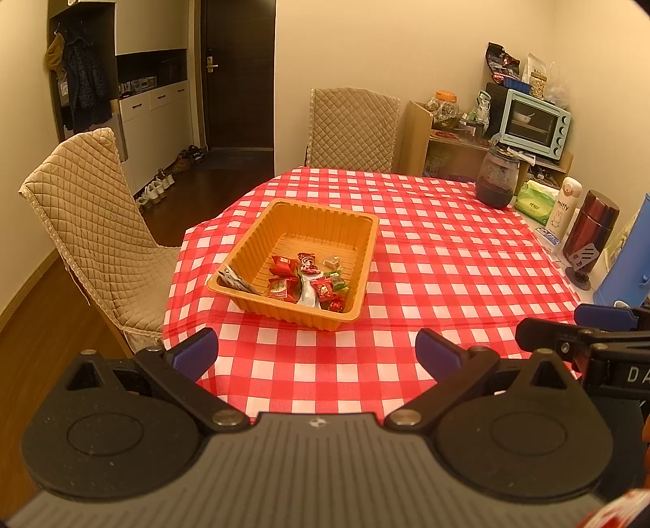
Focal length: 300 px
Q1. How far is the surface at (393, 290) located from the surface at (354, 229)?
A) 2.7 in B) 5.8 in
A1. B

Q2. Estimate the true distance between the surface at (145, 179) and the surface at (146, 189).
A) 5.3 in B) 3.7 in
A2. A

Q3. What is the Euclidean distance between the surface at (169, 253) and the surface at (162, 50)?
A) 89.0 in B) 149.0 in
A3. A

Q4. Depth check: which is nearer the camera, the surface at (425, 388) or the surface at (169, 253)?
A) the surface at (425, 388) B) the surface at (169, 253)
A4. A

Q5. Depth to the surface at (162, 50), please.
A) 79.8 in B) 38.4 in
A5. A

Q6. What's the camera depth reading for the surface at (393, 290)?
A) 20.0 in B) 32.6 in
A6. A

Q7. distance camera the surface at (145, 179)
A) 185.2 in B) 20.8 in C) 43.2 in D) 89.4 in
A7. D

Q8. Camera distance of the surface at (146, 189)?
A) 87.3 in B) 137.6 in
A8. A

